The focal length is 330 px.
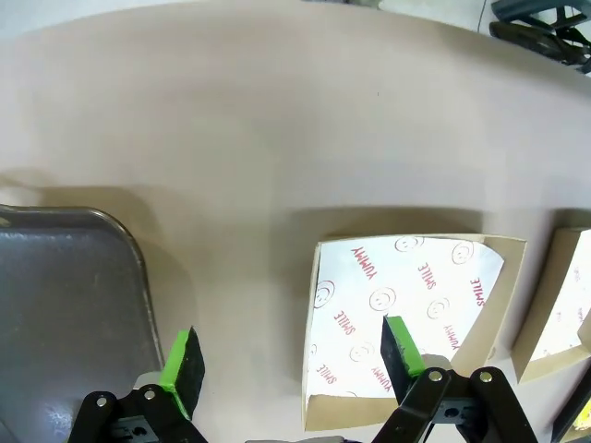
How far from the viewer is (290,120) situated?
6.40 inches

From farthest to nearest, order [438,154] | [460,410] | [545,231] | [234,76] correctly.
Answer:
[545,231] > [438,154] > [234,76] > [460,410]

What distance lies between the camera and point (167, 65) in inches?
5.77

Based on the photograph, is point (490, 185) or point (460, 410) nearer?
point (460, 410)

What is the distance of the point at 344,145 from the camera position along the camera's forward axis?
0.169m

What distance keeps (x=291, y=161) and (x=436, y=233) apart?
0.098 metres

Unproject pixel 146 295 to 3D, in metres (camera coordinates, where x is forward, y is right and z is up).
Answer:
(0.158, -0.077, -0.036)

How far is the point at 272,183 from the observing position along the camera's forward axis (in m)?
0.172

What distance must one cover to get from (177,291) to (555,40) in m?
1.325

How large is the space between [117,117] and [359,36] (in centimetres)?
13.3

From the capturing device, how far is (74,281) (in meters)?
0.176

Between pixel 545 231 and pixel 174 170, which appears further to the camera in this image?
pixel 545 231

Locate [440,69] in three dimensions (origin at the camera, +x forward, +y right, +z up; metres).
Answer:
(0.160, 0.081, 0.087)

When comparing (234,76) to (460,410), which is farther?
(234,76)

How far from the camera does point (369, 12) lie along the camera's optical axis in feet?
0.483

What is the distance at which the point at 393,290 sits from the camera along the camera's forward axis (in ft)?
0.659

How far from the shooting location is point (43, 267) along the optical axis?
170 mm

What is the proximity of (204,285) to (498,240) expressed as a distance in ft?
0.607

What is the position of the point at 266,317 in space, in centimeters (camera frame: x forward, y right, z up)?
(19.8, -1.7, -5.7)

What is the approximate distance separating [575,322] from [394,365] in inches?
11.50

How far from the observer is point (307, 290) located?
0.195 metres

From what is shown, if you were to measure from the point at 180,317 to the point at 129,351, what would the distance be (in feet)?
0.163

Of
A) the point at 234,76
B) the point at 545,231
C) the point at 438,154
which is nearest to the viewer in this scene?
the point at 234,76
